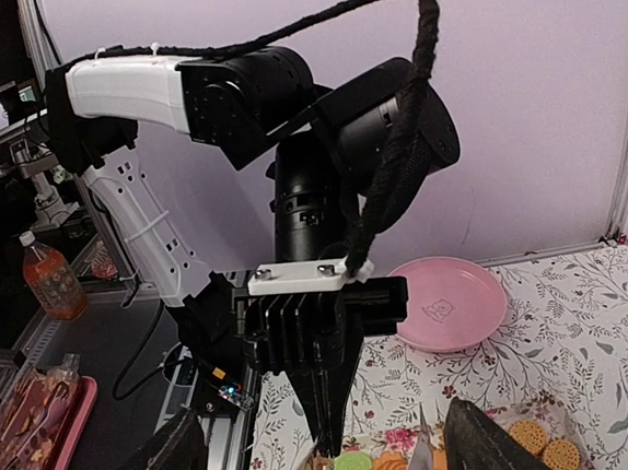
Input: gripper has to go right for the tan cookie at (527, 433)?
Output: Yes.
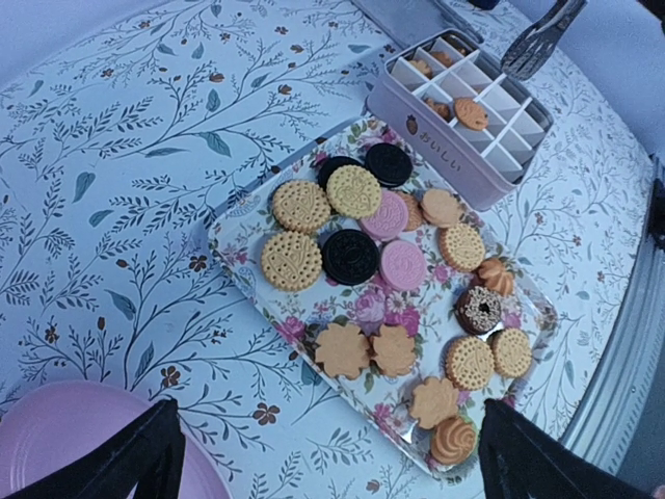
Input: gripper has to go right for the tan round cookie at (292, 262)?
Output: No.
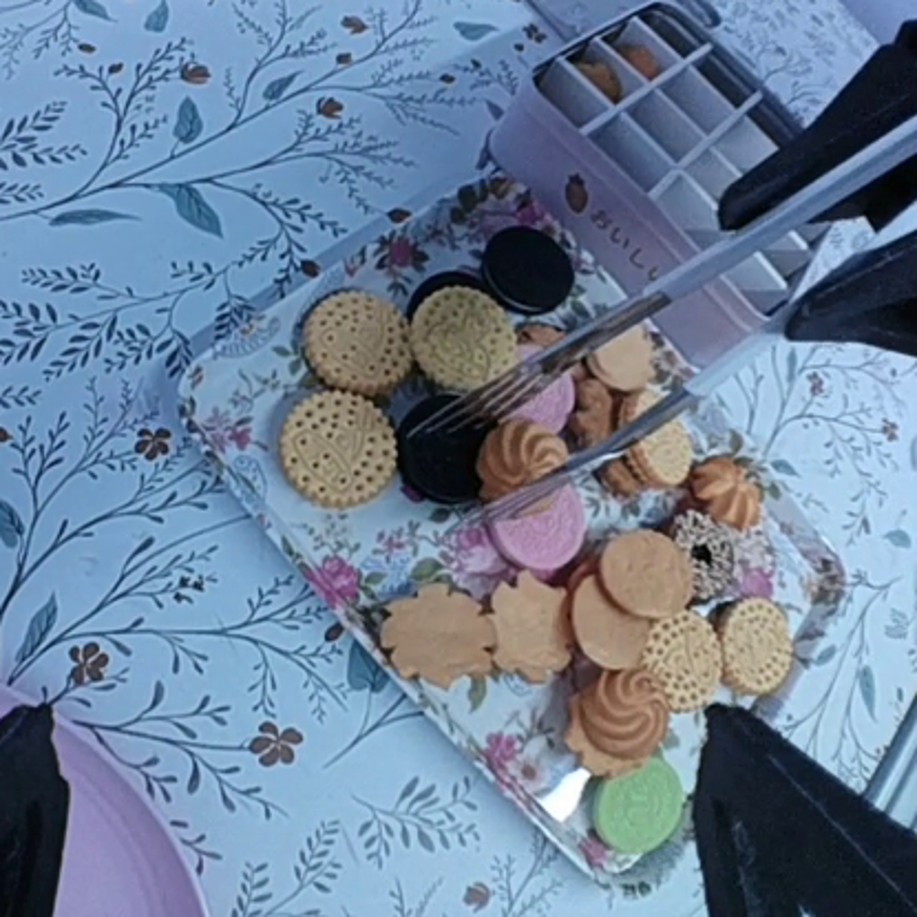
Input: gripper has to go right for the tan cookie at (334, 440)?
Output: No.
